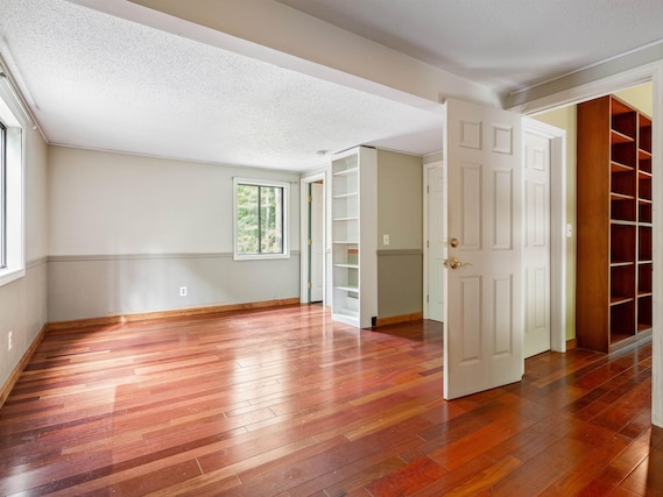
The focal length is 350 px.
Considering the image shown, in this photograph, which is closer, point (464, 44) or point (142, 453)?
point (142, 453)

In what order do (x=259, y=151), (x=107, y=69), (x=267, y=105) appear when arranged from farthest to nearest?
(x=259, y=151), (x=267, y=105), (x=107, y=69)

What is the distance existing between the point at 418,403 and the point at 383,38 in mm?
2313

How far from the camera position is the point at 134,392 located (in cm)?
247

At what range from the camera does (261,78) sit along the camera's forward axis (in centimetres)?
247

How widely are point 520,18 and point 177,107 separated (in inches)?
102

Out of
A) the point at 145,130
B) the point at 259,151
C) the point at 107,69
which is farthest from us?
the point at 259,151

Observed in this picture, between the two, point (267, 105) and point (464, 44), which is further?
point (267, 105)

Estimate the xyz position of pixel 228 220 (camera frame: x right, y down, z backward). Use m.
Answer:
(-1.61, -0.44, -5.39)

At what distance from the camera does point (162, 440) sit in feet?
6.18

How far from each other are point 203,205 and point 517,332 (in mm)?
4321

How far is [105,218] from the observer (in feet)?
14.6

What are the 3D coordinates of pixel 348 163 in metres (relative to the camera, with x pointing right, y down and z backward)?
(0.24, -1.20, -4.95)

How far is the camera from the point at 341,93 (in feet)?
9.19

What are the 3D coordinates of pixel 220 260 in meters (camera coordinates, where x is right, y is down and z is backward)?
(-1.71, 0.18, -5.31)

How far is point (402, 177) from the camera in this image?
486 centimetres

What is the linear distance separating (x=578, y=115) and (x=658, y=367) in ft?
8.44

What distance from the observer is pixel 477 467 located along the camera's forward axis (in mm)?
1710

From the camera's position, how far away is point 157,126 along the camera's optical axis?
351 centimetres

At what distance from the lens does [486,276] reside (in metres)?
2.57

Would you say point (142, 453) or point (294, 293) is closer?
point (142, 453)

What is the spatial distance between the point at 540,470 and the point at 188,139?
4.19m

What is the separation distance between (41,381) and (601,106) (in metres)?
5.45
